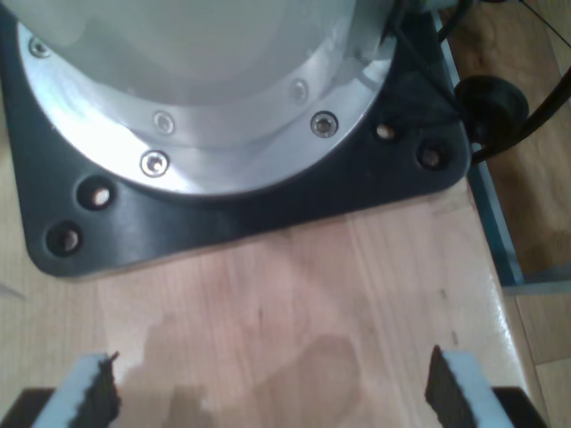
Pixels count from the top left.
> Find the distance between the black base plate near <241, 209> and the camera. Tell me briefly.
Approximately 0.180 m.
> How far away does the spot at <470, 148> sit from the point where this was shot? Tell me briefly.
Its depth is about 0.185 m.
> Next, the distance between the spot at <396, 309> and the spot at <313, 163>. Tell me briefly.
My estimate is 0.055 m.
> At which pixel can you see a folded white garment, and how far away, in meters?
I can't find the folded white garment in this picture.
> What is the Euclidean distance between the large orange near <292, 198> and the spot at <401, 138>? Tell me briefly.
I can't find the large orange in this picture.
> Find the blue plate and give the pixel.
I don't see a blue plate.
